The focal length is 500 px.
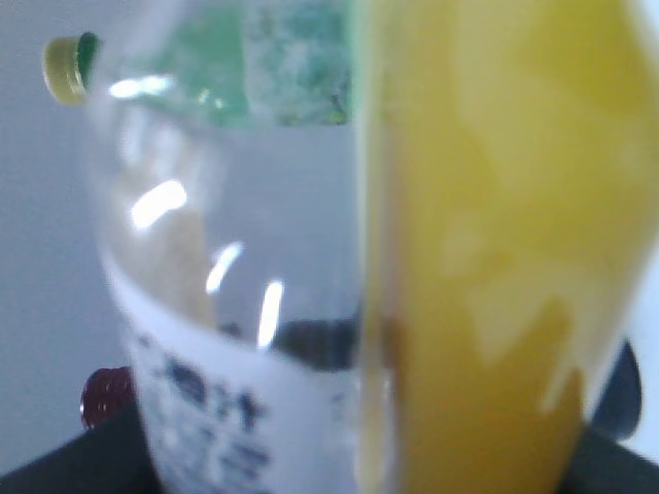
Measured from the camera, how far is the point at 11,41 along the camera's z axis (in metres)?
0.30

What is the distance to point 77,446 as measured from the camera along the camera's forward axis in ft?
0.23

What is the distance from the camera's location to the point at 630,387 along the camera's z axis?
204 millimetres

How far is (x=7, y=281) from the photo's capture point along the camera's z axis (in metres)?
0.31

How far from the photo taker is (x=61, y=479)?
0.06 metres

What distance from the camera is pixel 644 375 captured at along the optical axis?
7.71 inches
